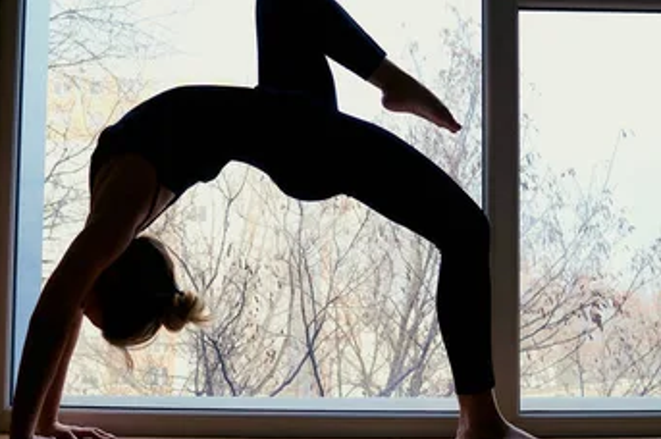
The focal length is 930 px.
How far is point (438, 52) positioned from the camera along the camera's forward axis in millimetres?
1814

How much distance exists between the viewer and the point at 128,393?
1796 millimetres

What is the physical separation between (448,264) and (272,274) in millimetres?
354

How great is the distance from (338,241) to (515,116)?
416 mm

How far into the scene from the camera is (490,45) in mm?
1792

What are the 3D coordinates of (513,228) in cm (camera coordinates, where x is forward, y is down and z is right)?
(177, 2, 35)

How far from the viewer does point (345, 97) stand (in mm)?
1805

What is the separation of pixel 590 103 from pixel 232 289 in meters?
0.78

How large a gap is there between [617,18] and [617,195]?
36 centimetres

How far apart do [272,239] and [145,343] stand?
302 mm

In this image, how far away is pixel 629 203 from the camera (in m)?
1.80

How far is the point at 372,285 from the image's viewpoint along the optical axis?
5.79 feet

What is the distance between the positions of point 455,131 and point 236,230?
454 mm

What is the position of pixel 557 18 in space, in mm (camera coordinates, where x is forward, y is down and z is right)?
(1835, -398, 449)

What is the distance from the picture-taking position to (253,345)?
5.82 feet

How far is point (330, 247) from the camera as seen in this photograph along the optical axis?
1.77 meters

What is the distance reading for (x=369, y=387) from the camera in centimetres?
178

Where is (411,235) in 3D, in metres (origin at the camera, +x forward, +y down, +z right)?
(1.78, 0.03, 0.15)
